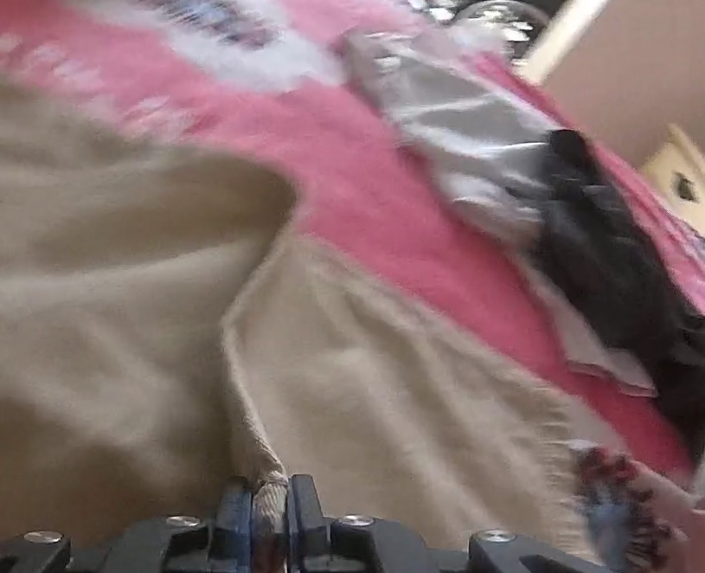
lens-to-surface at (703, 452) distance (centimeters) = 43.8
distance camera to the surface at (419, 478) (centimeters) = 23.4
straight-line distance the surface at (96, 67) to the surface at (31, 111) (centimeters) = 9.9
